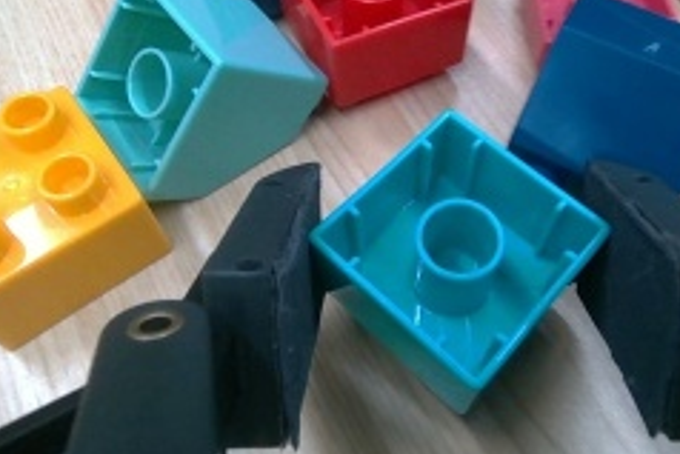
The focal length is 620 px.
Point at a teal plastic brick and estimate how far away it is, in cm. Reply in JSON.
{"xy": [455, 244], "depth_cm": 9.2}
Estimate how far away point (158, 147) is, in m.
0.12
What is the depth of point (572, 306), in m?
0.11
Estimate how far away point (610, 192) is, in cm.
8.3
